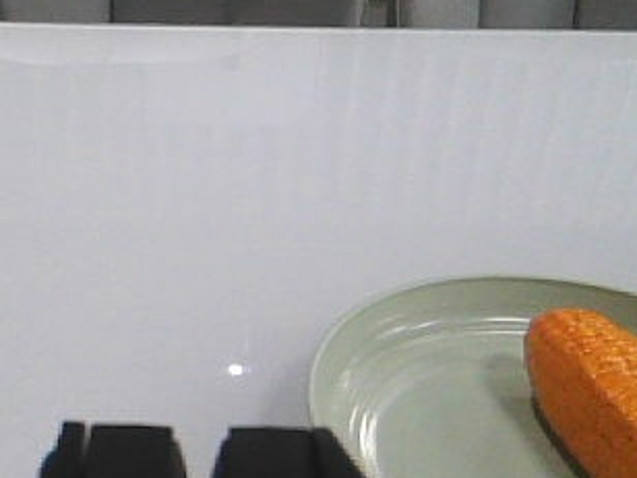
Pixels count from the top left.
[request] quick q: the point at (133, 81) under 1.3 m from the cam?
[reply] Yes
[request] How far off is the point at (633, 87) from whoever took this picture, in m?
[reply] Roughly 0.781 m.
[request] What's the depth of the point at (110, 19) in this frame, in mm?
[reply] Depth: 1103 mm.
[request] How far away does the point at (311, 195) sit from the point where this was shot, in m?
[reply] Roughly 0.573 m from the viewpoint.
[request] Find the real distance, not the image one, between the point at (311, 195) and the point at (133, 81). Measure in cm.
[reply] I get 21.0 cm.
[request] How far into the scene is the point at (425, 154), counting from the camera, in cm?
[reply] Roughly 64.1 cm from the viewpoint.
